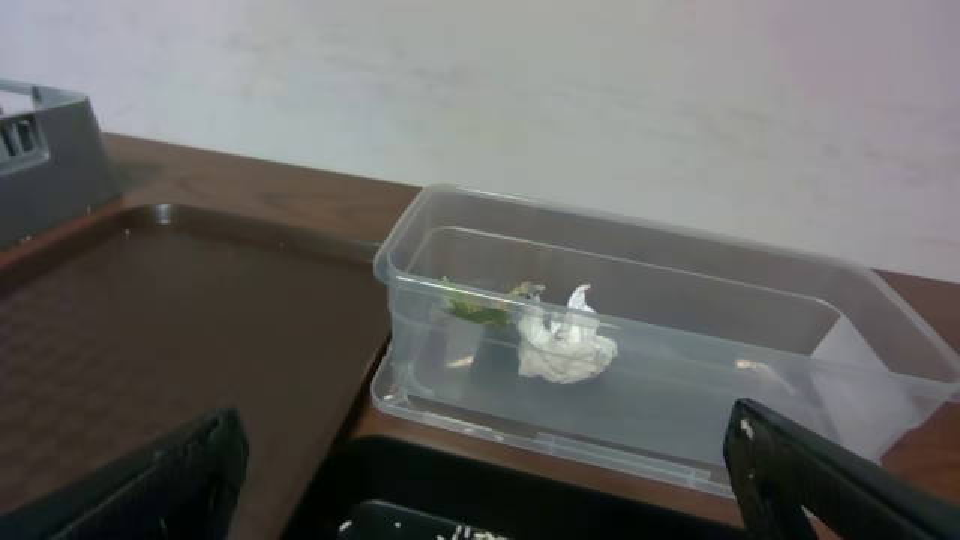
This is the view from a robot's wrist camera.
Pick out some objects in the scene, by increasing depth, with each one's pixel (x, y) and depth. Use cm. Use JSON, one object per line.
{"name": "black tray", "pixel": [374, 486], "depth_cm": 25.1}
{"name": "green leaf", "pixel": [458, 306], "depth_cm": 26.7}
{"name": "crumpled white tissue", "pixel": [570, 350], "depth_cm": 27.1}
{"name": "brown tray", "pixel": [117, 333], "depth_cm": 33.9}
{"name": "clear plastic container", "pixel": [699, 323], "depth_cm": 37.7}
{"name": "gray plastic crate", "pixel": [54, 167], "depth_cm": 45.1}

